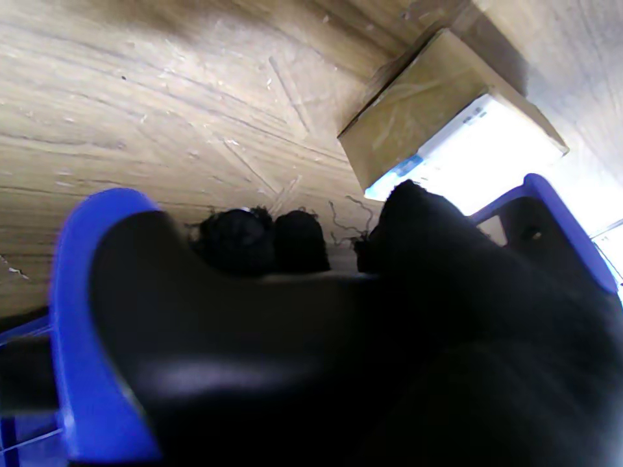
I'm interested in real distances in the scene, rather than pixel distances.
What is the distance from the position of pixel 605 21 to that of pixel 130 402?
0.30m

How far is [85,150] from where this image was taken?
0.16 m

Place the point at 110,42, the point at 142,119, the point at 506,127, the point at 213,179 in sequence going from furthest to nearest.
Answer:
the point at 213,179
the point at 506,127
the point at 142,119
the point at 110,42

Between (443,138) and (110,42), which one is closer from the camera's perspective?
(110,42)

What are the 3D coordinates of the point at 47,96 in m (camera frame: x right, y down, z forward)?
(-0.105, -0.055, 0.133)

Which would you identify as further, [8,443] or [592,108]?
[592,108]

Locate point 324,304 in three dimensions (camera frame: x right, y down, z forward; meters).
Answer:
(0.003, 0.016, 0.081)

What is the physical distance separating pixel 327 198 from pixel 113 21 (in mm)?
194

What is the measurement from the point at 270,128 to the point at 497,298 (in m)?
0.15

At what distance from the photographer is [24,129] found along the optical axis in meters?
0.14

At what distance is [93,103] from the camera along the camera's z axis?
143mm

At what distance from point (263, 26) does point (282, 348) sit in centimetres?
13.1

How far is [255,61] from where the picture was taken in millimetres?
156

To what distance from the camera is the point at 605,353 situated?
7.7cm

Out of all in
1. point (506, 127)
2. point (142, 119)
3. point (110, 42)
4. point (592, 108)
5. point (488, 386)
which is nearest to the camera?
point (488, 386)

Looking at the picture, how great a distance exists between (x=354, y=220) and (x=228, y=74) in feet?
0.70

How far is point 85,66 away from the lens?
0.13 meters

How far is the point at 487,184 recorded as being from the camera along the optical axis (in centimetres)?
24.9

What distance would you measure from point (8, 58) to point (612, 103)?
16.61 inches

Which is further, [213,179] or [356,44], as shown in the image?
[213,179]

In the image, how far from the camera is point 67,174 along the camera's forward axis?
0.553 ft

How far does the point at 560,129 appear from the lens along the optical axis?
0.33m

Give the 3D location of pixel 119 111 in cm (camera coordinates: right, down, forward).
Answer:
(-8.5, -5.4, 15.1)
